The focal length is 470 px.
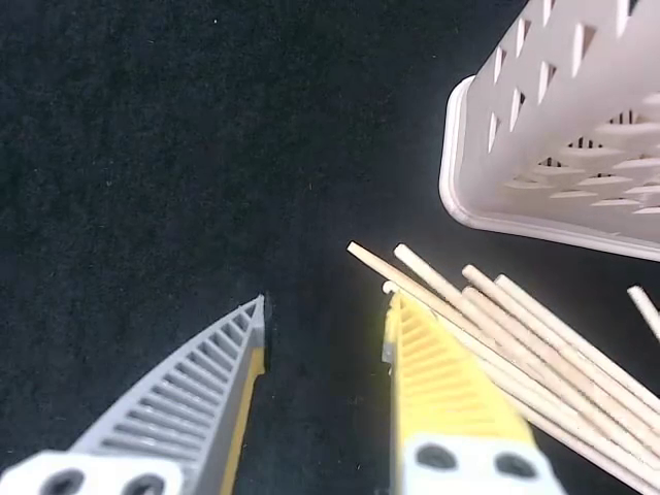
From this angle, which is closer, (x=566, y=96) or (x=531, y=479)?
(x=531, y=479)

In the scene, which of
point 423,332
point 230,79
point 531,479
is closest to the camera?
point 531,479

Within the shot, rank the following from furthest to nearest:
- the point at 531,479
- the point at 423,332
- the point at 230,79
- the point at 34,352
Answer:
1. the point at 230,79
2. the point at 34,352
3. the point at 423,332
4. the point at 531,479

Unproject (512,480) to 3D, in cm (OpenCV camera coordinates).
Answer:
(3.0, 3.7, 7.3)

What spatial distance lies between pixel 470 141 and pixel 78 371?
0.174m

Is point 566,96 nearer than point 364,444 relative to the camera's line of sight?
Yes

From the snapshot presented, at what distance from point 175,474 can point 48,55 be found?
195 millimetres

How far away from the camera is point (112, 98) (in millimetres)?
198

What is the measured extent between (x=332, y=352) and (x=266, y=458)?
4.6 cm

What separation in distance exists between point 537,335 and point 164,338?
0.464 feet

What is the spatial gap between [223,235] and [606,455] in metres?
0.172

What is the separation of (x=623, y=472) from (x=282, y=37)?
0.227 metres

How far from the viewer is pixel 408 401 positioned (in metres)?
0.093

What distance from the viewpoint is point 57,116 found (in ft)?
0.637

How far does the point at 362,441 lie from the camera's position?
0.593 ft

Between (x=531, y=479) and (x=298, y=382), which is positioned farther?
(x=298, y=382)

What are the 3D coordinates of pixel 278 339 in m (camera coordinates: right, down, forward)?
(-0.015, 0.039, 0.186)

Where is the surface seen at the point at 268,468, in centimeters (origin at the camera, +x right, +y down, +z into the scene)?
(-1.8, 8.5, 17.6)

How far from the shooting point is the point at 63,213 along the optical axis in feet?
0.613

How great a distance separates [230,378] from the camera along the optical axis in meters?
0.099

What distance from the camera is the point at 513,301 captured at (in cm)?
17.8

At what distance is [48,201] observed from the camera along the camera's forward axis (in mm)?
187

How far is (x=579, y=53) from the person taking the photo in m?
0.117
